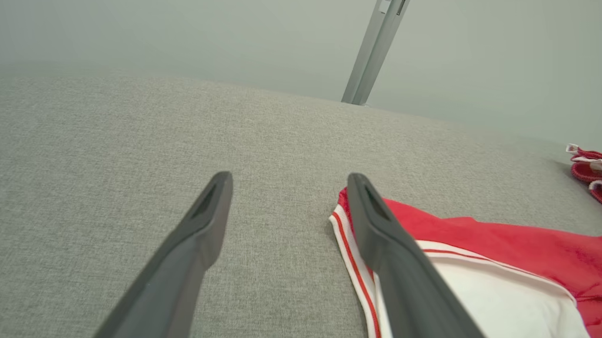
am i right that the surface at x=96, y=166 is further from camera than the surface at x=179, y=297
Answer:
yes
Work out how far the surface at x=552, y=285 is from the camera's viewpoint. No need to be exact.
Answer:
213 millimetres
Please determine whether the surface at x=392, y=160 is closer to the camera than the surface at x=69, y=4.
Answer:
yes
